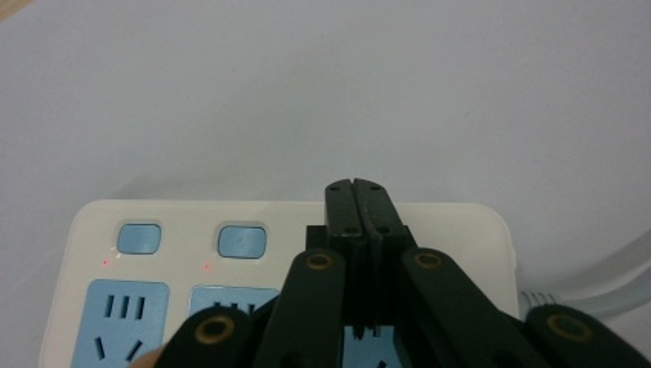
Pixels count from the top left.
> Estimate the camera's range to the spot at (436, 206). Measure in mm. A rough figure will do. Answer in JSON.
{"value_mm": 115}
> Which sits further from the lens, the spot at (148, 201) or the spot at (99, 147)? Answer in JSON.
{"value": "spot at (99, 147)"}
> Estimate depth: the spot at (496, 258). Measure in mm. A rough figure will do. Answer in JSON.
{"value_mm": 107}
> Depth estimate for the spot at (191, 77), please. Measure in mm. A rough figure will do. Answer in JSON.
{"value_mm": 183}
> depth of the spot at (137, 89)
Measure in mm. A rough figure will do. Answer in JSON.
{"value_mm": 186}
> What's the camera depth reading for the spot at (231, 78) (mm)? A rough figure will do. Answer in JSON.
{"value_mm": 178}
